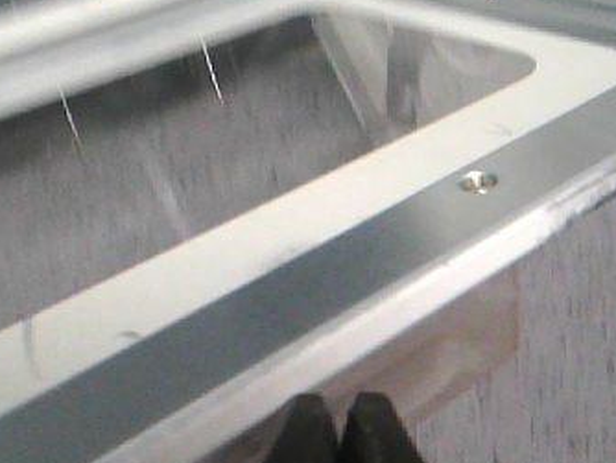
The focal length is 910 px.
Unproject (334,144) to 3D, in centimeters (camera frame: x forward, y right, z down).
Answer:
(30.4, 0.9, -2.9)

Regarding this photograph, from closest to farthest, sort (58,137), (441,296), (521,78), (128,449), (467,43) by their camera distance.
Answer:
(128,449) → (441,296) → (521,78) → (467,43) → (58,137)

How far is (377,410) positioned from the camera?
0.346 ft

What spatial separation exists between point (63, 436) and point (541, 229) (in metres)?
0.075

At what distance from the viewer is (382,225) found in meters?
0.141

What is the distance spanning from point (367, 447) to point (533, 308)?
19.7 cm

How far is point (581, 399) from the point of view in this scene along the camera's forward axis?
268 millimetres

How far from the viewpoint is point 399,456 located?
0.309ft

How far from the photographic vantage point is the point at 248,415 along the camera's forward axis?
11.5cm

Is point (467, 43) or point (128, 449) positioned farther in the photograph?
point (467, 43)

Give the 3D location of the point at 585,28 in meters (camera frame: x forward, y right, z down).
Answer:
(0.206, 0.064, -0.047)

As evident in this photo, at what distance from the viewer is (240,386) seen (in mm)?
115

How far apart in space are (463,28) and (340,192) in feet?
0.309

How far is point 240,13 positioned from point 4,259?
104 mm

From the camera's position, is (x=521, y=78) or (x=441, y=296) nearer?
(x=441, y=296)

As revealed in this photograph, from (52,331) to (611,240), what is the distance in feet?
0.722

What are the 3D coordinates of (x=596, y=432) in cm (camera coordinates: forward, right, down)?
(26.3, 8.3, 5.8)

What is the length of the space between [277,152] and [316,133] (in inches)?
0.62

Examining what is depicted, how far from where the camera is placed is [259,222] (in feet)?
0.482

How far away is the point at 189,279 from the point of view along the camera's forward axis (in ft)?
0.445

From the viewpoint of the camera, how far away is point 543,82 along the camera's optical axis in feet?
0.600

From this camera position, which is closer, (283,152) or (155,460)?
(155,460)

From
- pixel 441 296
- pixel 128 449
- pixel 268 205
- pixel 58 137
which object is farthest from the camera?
pixel 58 137
